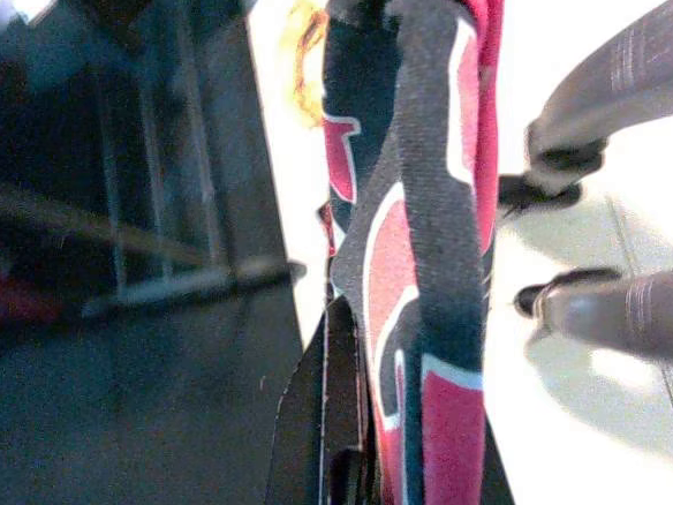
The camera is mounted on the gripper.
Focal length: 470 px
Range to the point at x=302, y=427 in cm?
7 cm
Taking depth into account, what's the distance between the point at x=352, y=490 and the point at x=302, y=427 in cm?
1 cm
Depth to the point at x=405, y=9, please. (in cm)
7 cm
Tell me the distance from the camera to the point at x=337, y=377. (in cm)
8 cm
